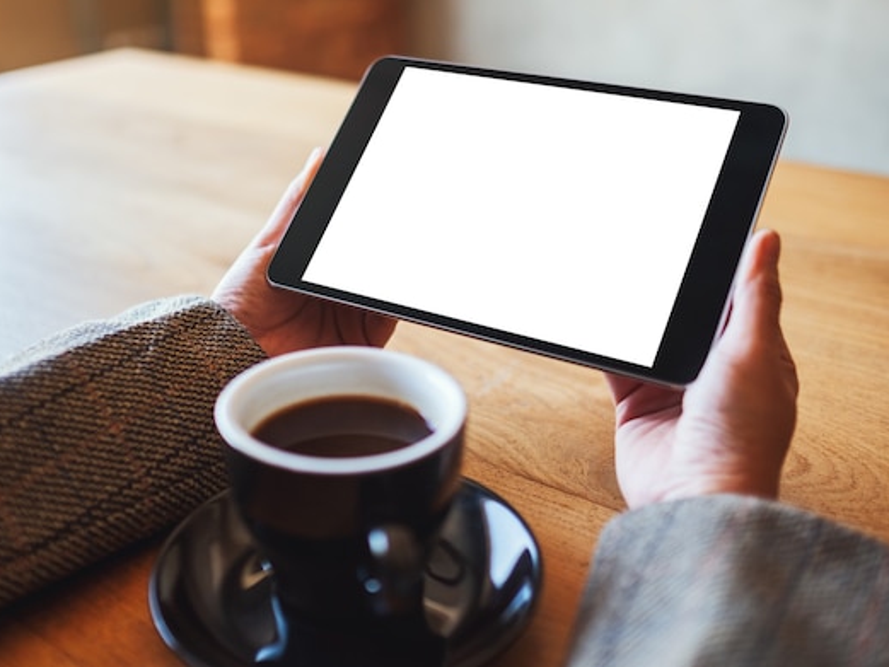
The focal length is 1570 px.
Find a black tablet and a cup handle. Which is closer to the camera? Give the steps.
Black tablet: pixel (540, 212), depth ≈ 71.0 cm
Cup handle: pixel (395, 570), depth ≈ 53.9 cm
Comparison: 53.9 < 71.0
Closer: cup handle
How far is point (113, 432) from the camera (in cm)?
64.2
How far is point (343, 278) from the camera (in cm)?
73.4
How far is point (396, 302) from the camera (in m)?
0.72
